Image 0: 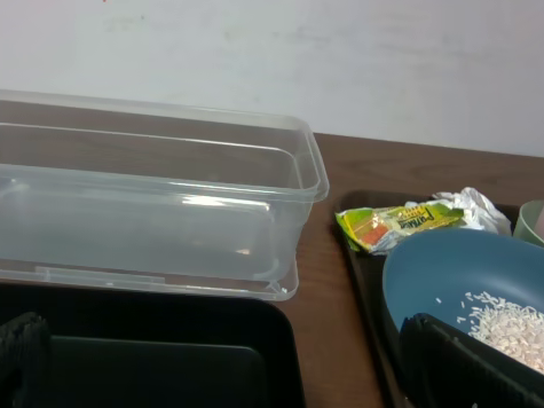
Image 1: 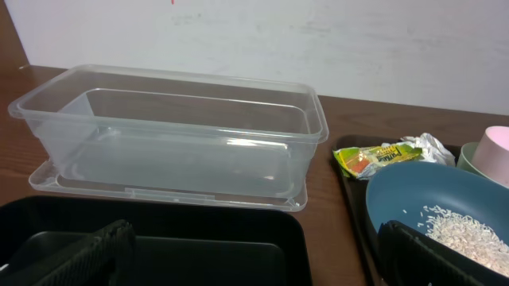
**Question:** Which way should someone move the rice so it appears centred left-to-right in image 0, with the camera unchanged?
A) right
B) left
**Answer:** B) left

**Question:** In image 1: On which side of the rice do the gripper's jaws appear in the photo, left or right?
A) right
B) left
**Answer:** B) left

